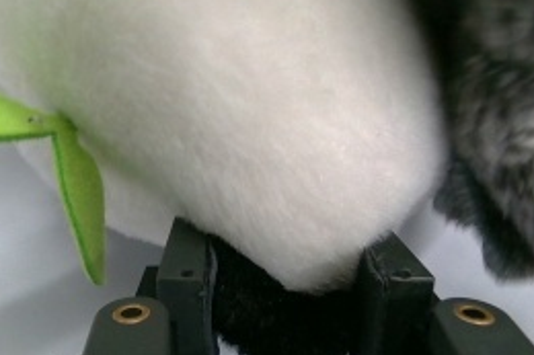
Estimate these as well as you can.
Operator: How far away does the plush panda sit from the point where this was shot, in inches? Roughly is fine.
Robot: 4
